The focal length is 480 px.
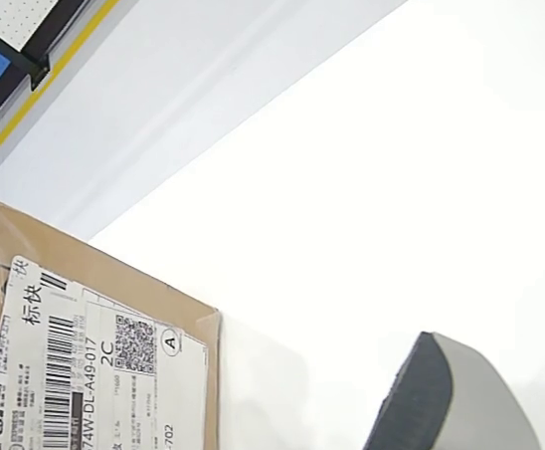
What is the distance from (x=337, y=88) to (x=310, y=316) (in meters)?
0.16

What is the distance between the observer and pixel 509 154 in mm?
259

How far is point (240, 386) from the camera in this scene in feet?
0.90

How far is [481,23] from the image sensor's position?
30.3 centimetres

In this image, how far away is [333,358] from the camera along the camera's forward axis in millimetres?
253

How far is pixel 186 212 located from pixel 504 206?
0.694 ft

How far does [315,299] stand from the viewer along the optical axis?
0.28m

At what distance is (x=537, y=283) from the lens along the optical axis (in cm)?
22.2

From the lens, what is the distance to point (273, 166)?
1.119 feet

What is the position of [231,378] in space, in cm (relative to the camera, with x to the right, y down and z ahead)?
(-2.5, 9.6, 28.1)

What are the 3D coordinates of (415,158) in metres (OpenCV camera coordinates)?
(0.076, -0.032, 0.285)

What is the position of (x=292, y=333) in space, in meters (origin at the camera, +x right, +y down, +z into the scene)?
(0.011, 0.065, 0.273)

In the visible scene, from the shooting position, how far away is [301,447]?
0.24 m

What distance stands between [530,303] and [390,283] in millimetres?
62

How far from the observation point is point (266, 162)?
347mm
